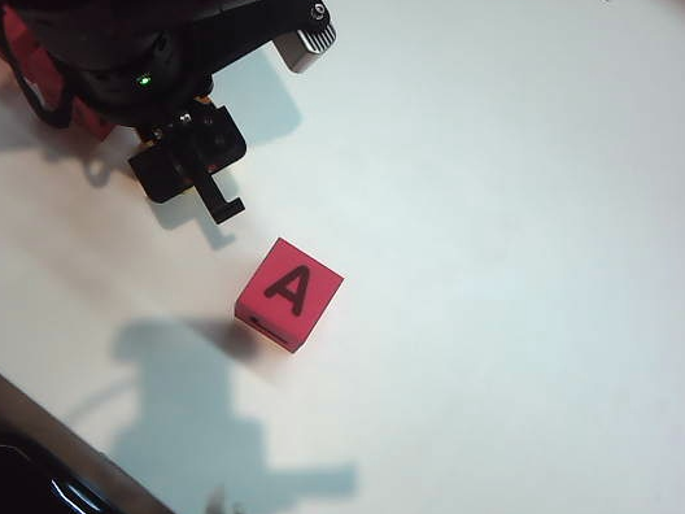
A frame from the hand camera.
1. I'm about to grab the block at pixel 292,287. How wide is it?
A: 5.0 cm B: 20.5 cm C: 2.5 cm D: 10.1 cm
A
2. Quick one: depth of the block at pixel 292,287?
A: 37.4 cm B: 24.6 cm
A
